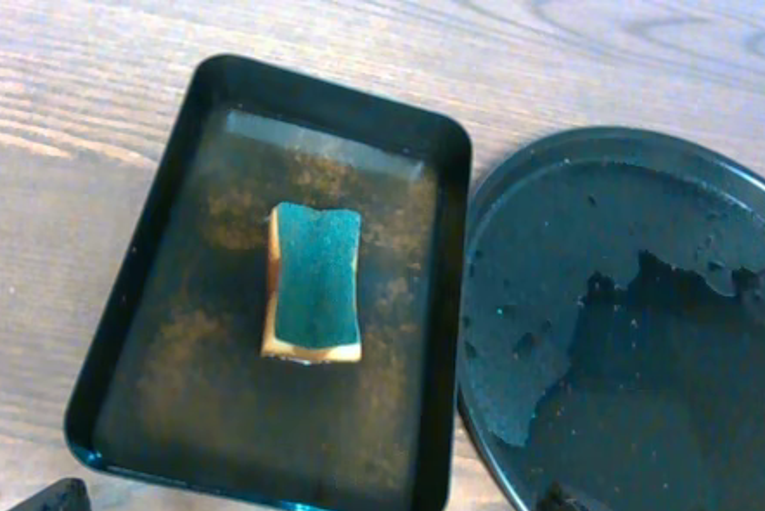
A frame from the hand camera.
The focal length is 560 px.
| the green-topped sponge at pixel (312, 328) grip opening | 4.9 centimetres |
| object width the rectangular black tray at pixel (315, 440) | 18.8 centimetres |
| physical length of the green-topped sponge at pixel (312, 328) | 9.1 centimetres |
